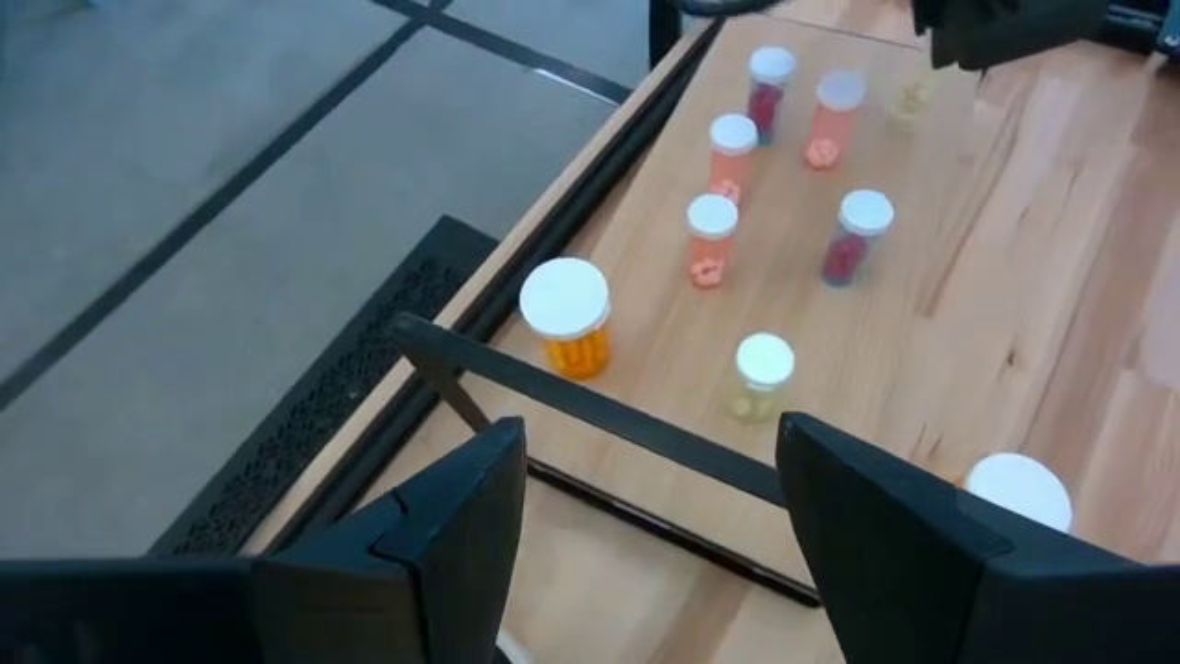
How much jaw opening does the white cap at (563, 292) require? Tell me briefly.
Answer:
Something like 4.5 cm.
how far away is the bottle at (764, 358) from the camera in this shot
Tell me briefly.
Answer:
28.3 cm.
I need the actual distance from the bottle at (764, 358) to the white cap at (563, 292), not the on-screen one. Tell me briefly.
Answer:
10.4 cm
